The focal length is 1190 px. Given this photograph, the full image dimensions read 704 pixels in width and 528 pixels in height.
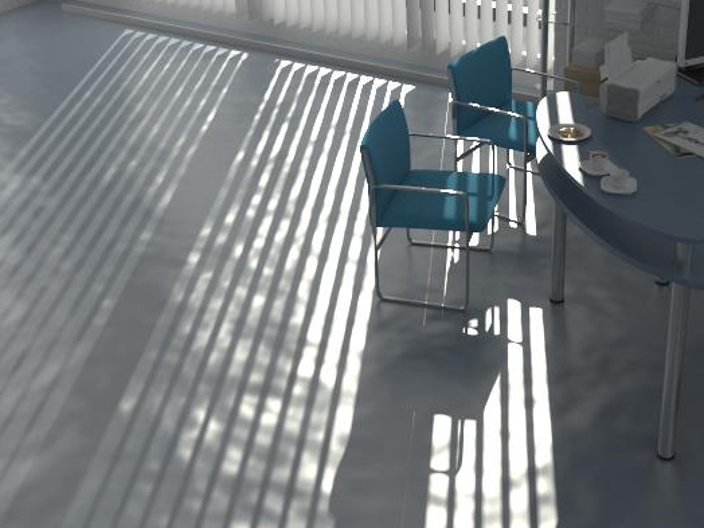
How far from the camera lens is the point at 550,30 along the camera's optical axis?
6714mm

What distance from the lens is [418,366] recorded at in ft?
15.1

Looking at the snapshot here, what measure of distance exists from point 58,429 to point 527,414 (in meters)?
1.67

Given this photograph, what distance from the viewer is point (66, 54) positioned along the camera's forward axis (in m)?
7.83

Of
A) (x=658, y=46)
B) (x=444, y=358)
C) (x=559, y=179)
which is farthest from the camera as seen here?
(x=658, y=46)

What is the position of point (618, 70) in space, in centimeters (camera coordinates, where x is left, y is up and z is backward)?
(-109, 79, -477)

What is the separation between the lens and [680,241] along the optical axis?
11.7 ft

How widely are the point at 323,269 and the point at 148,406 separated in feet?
3.66

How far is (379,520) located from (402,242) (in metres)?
1.82

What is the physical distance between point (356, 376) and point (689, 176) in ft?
4.78

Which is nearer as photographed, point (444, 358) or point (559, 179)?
point (559, 179)

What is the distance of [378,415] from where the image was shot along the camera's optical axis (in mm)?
4367

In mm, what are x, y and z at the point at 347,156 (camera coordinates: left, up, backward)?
(23, 568, -6294)

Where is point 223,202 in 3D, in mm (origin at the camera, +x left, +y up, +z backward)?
(621, 305, -5901)

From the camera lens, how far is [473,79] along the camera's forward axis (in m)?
5.60

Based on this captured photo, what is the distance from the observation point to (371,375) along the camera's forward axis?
4.58 metres

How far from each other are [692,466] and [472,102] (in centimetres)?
224

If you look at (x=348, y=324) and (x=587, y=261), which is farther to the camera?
(x=587, y=261)

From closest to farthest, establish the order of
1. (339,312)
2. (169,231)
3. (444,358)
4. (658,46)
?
(444,358), (339,312), (169,231), (658,46)

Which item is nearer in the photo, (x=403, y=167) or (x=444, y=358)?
(x=444, y=358)

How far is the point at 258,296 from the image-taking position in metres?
5.12

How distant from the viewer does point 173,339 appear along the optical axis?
4.87 metres

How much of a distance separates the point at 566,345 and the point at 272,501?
4.47 ft
